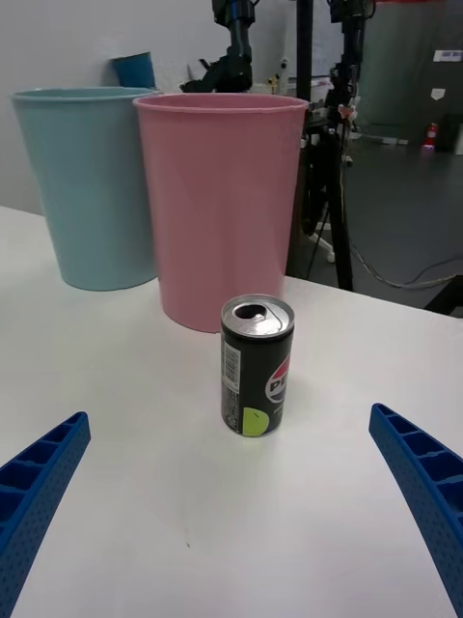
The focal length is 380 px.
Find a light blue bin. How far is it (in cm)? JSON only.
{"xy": [87, 161], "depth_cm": 39.7}
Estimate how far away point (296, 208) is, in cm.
77.8
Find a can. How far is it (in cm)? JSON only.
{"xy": [256, 340], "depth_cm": 25.0}
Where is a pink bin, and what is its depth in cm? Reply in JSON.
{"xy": [221, 189], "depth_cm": 32.5}
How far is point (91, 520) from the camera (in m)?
0.246
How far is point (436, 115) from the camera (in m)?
5.277
